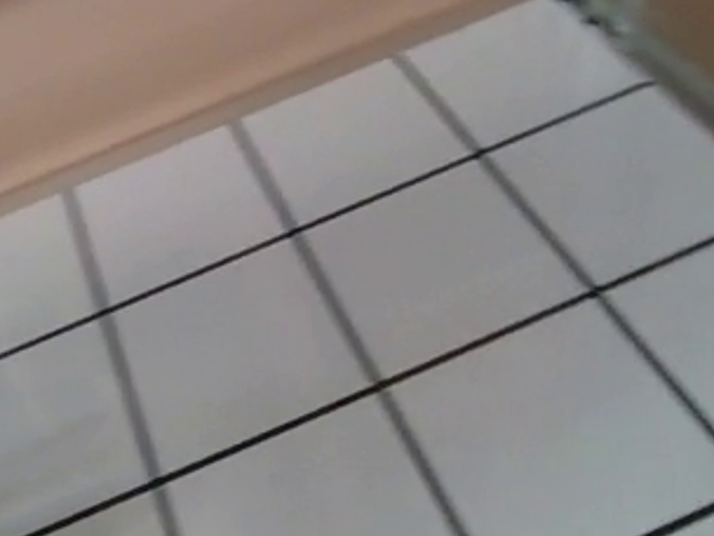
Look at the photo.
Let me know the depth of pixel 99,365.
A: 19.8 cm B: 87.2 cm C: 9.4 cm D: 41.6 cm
D

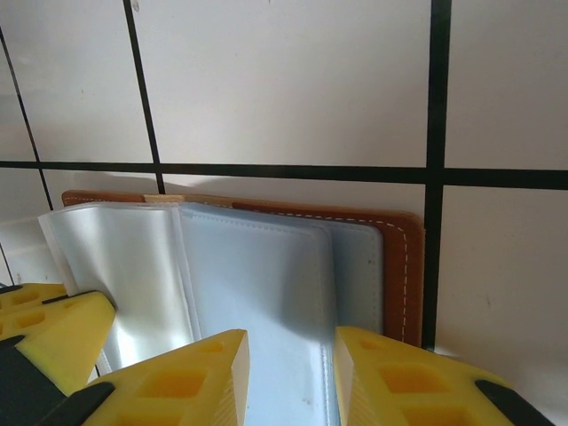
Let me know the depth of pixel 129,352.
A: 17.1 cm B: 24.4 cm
A

